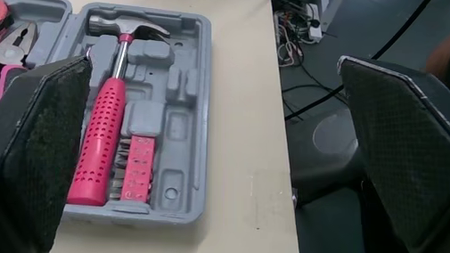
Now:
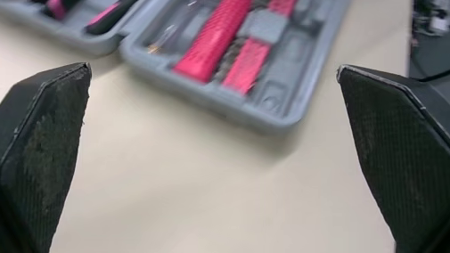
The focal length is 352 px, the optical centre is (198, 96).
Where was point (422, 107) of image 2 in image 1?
on the gripper
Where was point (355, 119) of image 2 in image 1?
on the gripper
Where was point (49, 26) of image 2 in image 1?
out of view
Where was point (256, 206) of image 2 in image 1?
out of view
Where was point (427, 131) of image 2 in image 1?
on the gripper
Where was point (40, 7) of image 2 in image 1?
out of view
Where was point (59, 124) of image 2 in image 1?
on the gripper
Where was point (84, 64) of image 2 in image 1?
on the gripper
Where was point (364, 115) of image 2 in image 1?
on the gripper
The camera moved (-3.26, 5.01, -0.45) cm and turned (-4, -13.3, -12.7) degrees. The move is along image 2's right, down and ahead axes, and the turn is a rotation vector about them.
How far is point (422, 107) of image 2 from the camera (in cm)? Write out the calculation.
In image 1: it moves with the camera, so can't triangulate
Depth by eye ≈ 6.6 cm
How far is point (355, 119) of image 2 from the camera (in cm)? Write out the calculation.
In image 1: it moves with the camera, so can't triangulate
Depth by eye ≈ 9.2 cm
